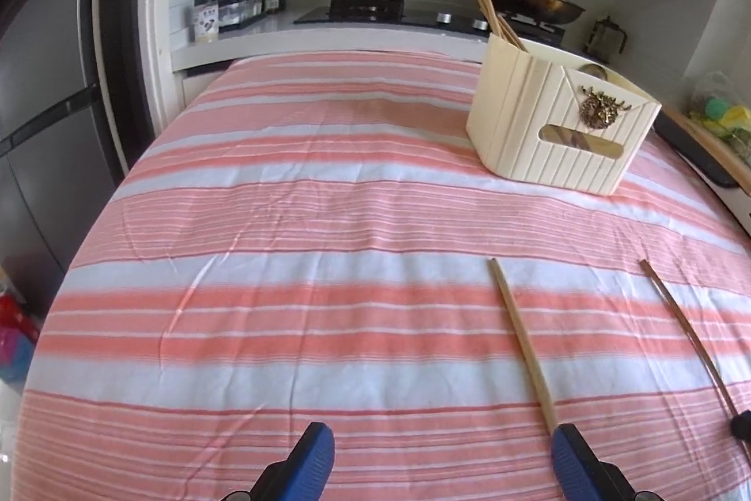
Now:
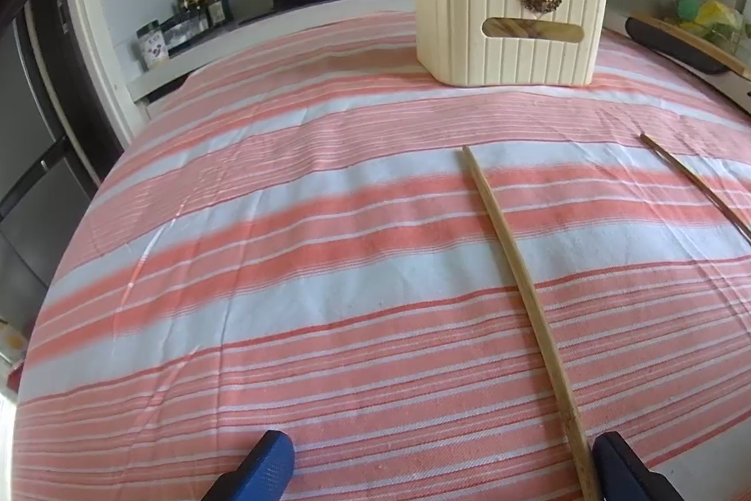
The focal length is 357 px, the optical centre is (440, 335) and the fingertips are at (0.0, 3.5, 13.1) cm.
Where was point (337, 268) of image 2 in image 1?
[394, 362]
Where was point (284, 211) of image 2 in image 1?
[345, 287]
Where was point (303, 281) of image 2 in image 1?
[366, 367]
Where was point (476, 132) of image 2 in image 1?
[514, 242]
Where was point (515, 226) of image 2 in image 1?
[536, 348]
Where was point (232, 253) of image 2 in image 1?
[294, 316]
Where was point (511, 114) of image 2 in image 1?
[544, 226]
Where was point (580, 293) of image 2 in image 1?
[573, 414]
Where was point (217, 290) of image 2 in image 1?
[281, 351]
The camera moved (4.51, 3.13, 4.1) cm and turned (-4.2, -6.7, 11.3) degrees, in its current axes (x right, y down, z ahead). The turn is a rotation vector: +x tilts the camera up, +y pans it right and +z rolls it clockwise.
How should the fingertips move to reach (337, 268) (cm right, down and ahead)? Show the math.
Same point in image 1: (394, 362)
Lens distortion: small
Without the rotation = (394, 362) rotated by (4.2, 6.7, -11.3) degrees = (439, 340)
Shift in x = 439 - 337 = 102 px
Pixels from centre = 439 - 440 = -1 px
Depth = (focal length · move right - pixels from centre · move ahead) / shift = (357 · 4.51 - (-1) · 4.1) / 102 = (1610.07 - (-4.1)) / 102 = 1614.17 / 102 = 15.8 cm
Right of the camera ≈ -4.8 cm
Down from the camera ≈ -3.1 cm
From the fingertips = (right, down, depth) - fingertips = (-4.8, -3.1, 15.8) - (0.0, 3.5, 13.1) = (-4.8, -6.6, 2.7) cm
Between the fingers? no
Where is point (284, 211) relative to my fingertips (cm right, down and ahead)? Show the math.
Same point in image 1: (345, 287)
Lens distortion: too large to triangulate
Depth ≈ 16.9 cm
Right of the camera ≈ -8.3 cm
Down from the camera ≈ -6.6 cm
From the fingertips = (right, down, depth) - fingertips = (-8.3, -6.6, 16.9) - (0.0, 3.5, 13.1) = (-8.3, -10.1, 3.8) cm
Between the fingers? no
